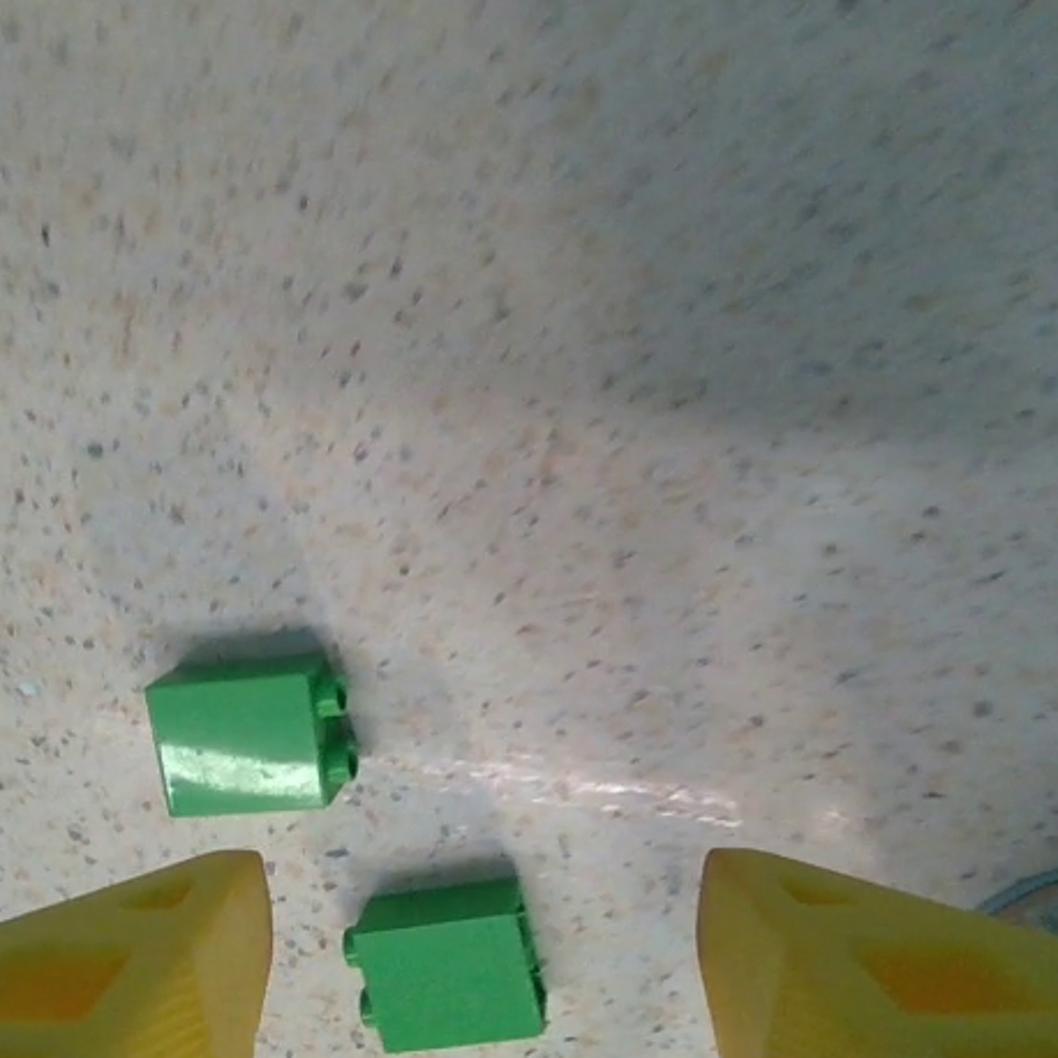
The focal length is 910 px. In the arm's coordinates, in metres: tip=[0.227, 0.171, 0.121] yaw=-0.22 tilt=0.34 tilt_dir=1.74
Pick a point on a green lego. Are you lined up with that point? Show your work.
Green lego: at (449, 962)
Where the gripper would land: (546, 645)
Offset right in the image ≈ -0.022 m
Offset up in the image ≈ -0.072 m
Image right, in the arm's axes = (cos(yaw), sin(yaw)) = (cos(-0.22), sin(-0.22)) = (0.976, -0.218)
Image up, in the arm's axes = (-sin(yaw), cos(yaw)) = (0.218, 0.976)
Move = offset right × image right + offset up × image up = -0.022 × (0.976, -0.218) + (-0.072) × (0.218, 0.976) = (-0.037, -0.065) m
New position = tip + move = (0.227, 0.171) + (-0.037, -0.065) = (0.190, 0.106) m
Length of the move = √((-0.037)² + (-0.065)²) = 0.075 m
Lined up (within 0.02 m)? 0.075 ≥ 0.02, so no
